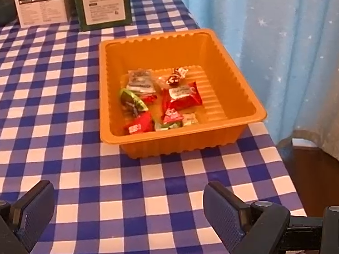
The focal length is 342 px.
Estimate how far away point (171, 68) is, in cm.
63.6
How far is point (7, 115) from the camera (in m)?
0.576
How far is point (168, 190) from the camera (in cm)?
41.9
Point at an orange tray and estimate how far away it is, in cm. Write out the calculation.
Location: (239, 82)
Edges: (100, 102), (246, 82)
Size in pixels = sqrt((246 - 100)^2 + (102 - 82)^2) = 147 px
True size: about 21.4 cm
Depth = focal length * true size / size in pixels = 342 * 21.4 / 147 = 49.8 cm
